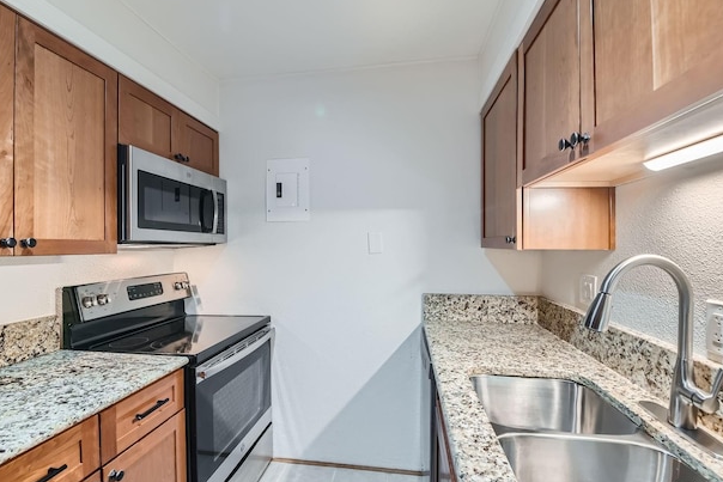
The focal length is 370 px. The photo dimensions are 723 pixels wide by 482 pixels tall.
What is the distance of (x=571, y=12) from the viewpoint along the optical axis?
0.96 meters

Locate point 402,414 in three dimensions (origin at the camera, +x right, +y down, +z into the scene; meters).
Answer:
(0.23, 0.98, 2.07)

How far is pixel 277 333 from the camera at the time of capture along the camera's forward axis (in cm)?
215

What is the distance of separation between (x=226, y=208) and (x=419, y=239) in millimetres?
1163

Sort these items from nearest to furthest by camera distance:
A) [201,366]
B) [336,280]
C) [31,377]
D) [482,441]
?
[482,441], [31,377], [201,366], [336,280]

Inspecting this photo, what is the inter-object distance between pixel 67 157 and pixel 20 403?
80cm

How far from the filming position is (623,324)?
1.23 m

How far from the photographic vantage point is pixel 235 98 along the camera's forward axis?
2.22 m

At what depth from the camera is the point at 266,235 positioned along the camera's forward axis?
2169 mm

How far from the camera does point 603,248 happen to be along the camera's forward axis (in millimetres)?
1335

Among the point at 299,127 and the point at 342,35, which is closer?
the point at 342,35

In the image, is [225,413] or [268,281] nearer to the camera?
[225,413]

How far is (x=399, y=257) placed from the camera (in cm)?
206

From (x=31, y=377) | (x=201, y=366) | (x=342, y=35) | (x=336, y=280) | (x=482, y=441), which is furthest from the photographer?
(x=336, y=280)

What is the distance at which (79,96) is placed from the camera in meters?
1.32

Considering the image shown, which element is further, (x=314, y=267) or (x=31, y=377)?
(x=314, y=267)

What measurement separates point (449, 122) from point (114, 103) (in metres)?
1.60

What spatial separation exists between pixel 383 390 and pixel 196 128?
5.92 ft

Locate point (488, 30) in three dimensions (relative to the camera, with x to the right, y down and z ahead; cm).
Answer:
(61, -101, 177)

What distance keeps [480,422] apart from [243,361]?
1.30 metres

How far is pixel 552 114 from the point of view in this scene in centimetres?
109

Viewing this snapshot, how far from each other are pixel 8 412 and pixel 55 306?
0.67 m

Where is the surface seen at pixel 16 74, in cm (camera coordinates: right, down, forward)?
(-106, -51, 110)
